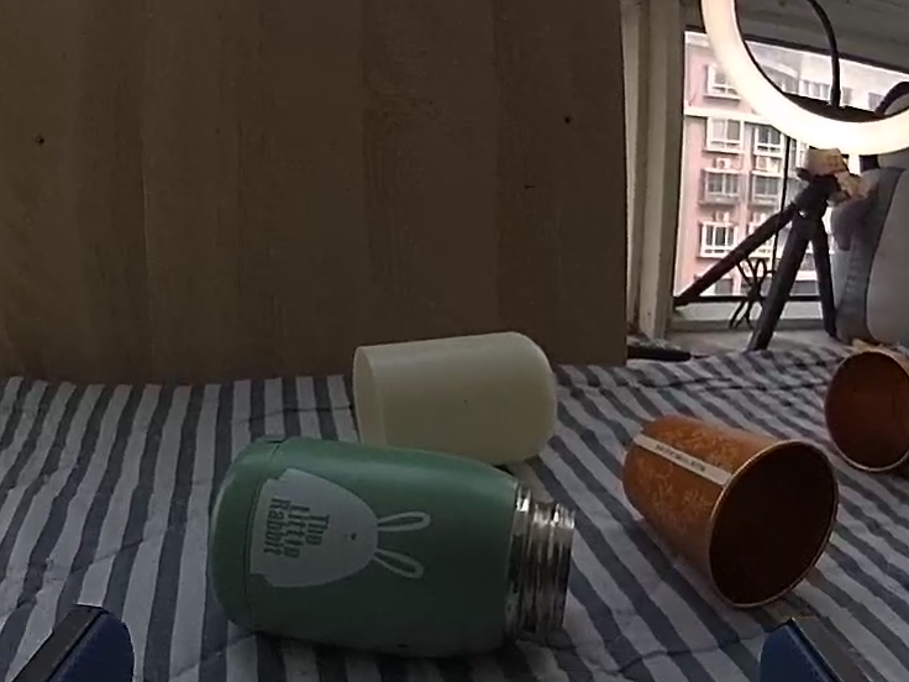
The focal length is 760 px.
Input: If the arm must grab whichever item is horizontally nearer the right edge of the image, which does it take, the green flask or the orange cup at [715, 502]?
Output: The orange cup
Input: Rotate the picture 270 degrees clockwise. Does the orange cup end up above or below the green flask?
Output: Above
